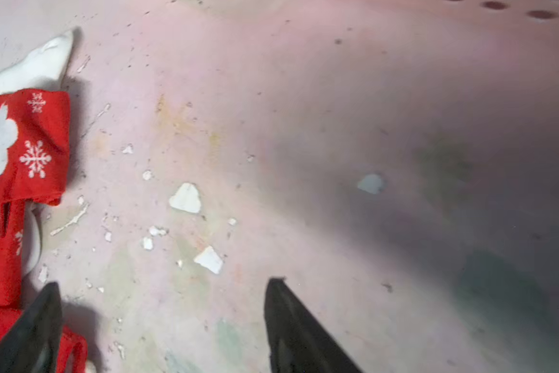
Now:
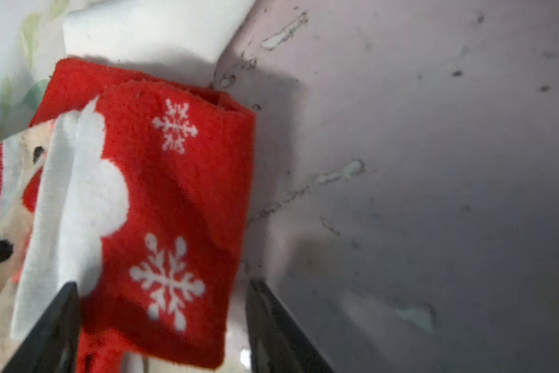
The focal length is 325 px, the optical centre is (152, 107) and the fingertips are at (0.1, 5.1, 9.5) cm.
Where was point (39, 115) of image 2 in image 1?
out of view
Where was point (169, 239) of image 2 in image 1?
[35, 141]
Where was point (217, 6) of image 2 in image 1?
[55, 58]
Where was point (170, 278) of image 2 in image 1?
[36, 157]
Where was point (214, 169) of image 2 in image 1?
[53, 114]
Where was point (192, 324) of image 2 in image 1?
[47, 173]
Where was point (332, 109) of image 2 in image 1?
[99, 88]
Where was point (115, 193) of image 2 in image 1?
[12, 130]
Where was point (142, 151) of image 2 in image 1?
[22, 110]
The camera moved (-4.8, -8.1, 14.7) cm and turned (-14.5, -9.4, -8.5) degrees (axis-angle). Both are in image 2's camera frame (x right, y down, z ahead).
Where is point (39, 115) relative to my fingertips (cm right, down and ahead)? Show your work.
Match in image 1: out of view, so can't triangulate
Depth by eye ≈ 14.4 cm
Right of the camera = (x − centre x) × depth / focal length = (39 − 152) × 14.4 / 325 = -5.0 cm
Down from the camera = (y − centre y) × depth / focal length = (115 − 107) × 14.4 / 325 = 0.4 cm
From the fingertips = (right, down, depth) − fingertips = (-5.0, 0.4, 14.4) − (0.1, 5.1, 9.5) = (-5.1, -4.7, 4.9) cm
If I closed now, would that point be between the fingertips? no
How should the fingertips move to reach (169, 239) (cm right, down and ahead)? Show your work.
Match in image 1: (35, 141)
Lens distortion: small
With the camera's turn undone = (35, 141) rotated by (14.5, 9.4, 8.5) degrees = (94, 45)
Parallax in y = 45 − 239 = -194 px
Pixels from centre = 45 − 107 = -62 px
Depth = (focal length × move down − pixels from centre × move ahead) / parallax = (325 × (-8.1) − (-62) × 14.7) / (-194) = (-2632.5 − (-911.4)) / (-194) = -1721.1 / (-194) = 8.9 cm
Right of the camera ≈ 0.5 cm
Down from the camera ≈ 3.4 cm
From the fingertips = (right, down, depth) − fingertips = (0.5, 3.4, 8.9) − (0.1, 5.1, 9.5) = (0.4, -1.7, -0.6) cm
If I closed now, would that point be between the fingertips? no
